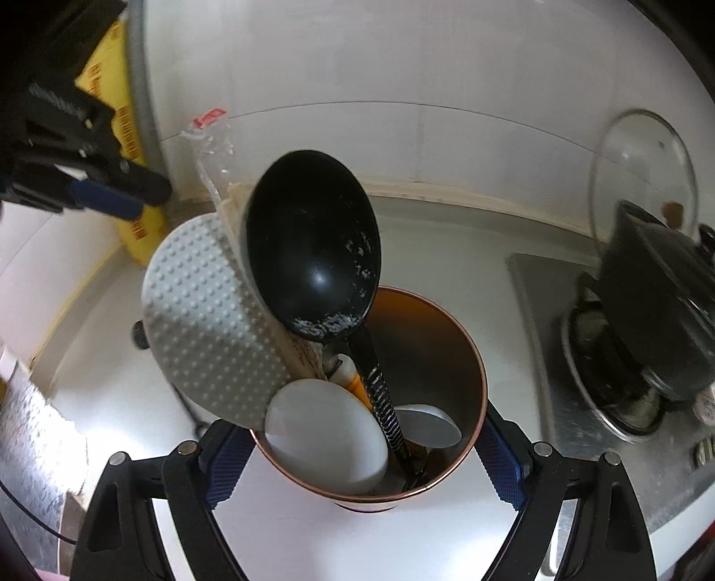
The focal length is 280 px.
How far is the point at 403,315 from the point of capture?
5.31 inches

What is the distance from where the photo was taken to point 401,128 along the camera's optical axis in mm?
355

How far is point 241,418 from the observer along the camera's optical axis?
0.272 feet

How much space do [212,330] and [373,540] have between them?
18.3cm

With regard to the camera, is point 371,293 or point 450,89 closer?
point 371,293

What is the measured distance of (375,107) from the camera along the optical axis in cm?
33.1

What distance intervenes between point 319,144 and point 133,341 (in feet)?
1.33

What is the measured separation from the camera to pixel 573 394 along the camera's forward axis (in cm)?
20.6

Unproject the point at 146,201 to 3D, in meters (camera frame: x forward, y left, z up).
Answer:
(0.142, 0.155, 0.080)

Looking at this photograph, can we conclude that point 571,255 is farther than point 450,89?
Yes

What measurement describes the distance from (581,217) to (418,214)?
0.35 metres

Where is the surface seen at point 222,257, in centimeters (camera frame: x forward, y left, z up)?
(7.9, 4.4, 1.7)

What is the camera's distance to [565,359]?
231 millimetres

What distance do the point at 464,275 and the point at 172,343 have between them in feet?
1.03

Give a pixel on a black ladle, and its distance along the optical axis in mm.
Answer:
[313,241], 78 mm

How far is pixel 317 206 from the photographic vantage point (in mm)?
78

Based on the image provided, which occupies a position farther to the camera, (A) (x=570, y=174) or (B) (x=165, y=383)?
(A) (x=570, y=174)

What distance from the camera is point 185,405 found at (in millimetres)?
220

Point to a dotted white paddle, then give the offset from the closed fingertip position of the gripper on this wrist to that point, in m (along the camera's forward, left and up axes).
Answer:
(206,317), offset (-0.054, 0.049, 0.035)
